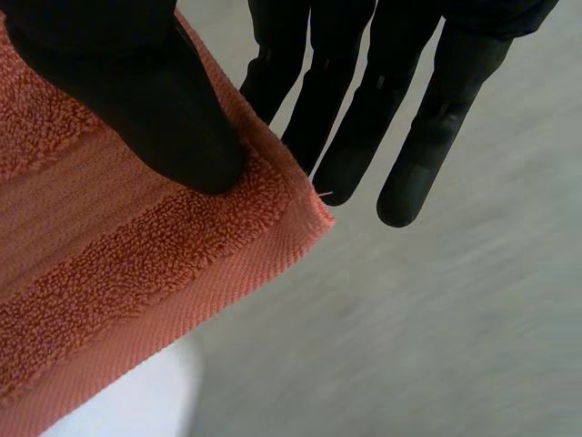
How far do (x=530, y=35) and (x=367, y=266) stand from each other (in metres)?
0.433

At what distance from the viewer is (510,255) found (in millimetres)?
619

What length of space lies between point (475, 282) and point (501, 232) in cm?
9.7

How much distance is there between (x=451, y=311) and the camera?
63.4 cm

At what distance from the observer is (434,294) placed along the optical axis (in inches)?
24.56

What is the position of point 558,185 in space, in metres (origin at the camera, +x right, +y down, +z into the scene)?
(0.458, -0.051, 0.599)

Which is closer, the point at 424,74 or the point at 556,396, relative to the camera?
the point at 424,74

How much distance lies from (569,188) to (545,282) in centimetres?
17.0

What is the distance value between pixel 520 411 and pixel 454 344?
216mm

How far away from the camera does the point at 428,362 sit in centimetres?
65.3

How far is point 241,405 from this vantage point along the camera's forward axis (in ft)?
2.113

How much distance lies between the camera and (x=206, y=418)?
0.644 m

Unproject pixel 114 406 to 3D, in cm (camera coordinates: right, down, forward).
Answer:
(-20.6, 22.7, 42.2)

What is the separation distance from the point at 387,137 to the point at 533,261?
1.144ft

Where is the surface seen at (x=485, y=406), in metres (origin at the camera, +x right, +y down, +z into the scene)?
(0.381, 0.368, 0.685)

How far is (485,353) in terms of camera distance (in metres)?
0.659

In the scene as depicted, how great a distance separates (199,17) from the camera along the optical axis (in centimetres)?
50.0

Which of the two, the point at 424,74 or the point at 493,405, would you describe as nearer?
the point at 424,74

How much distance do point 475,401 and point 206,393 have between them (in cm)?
50.7

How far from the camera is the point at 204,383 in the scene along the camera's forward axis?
628mm

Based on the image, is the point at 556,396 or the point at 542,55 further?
the point at 556,396
